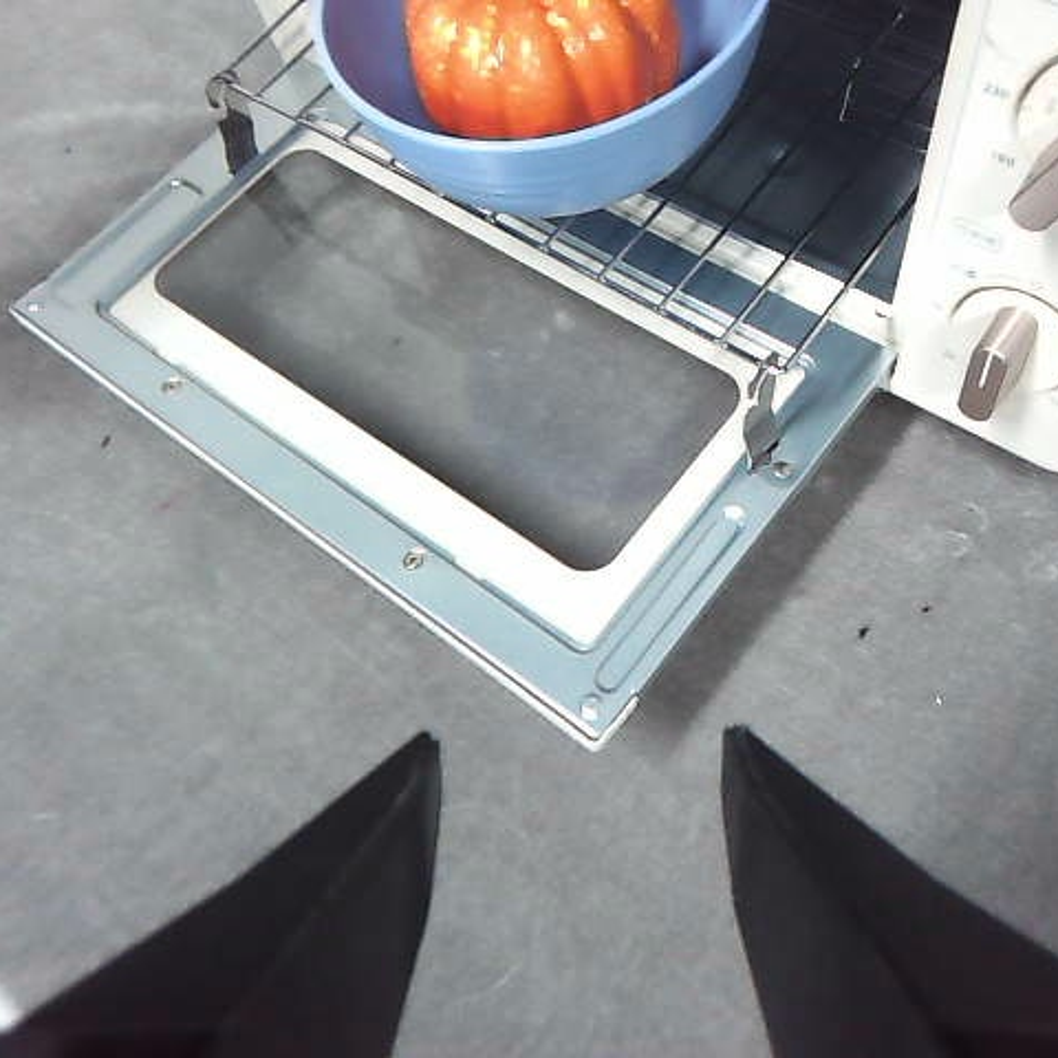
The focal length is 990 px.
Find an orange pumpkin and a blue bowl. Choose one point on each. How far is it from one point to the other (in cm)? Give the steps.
Orange pumpkin: pixel (505, 67), depth ≈ 27.9 cm
Blue bowl: pixel (580, 170), depth ≈ 27.5 cm
Gap in the image plane ≈ 3.7 cm
Depth gap = 27.9 − 27.5 = 0.4 cm
Distance = √(gap in the image plane² + depth gap²) = √(3.7² + 0.4²) = 3.7 cm
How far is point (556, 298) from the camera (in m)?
0.409
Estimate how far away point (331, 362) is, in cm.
41.1
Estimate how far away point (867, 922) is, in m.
0.078
